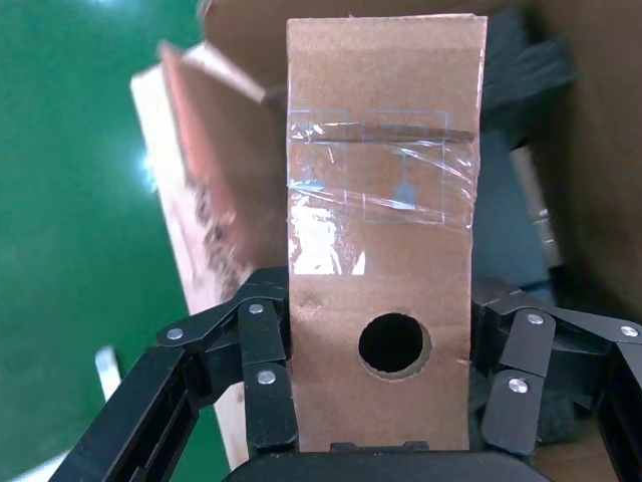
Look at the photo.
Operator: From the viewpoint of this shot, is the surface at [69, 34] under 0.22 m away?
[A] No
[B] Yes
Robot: A
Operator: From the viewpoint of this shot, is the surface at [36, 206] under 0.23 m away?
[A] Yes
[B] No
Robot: B
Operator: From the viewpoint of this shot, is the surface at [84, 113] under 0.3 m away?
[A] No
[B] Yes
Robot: A
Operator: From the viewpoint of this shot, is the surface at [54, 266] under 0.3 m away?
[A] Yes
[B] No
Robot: B
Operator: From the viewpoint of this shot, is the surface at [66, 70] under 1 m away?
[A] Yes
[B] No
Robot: A
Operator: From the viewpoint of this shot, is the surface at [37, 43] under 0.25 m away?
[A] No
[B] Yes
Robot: A
